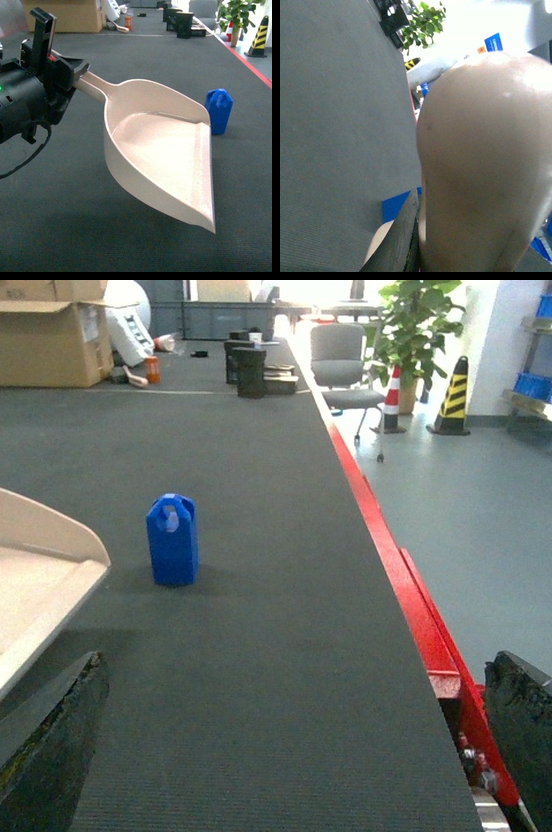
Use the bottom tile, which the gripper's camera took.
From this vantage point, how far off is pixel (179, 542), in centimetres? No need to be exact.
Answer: 48
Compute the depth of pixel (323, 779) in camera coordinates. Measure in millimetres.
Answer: 315
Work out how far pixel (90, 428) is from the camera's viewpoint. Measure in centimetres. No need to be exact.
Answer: 106
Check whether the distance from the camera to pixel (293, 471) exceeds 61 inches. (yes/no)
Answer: No.
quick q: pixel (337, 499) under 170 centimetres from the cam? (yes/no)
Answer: Yes.
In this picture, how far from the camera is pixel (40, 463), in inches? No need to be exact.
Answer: 33
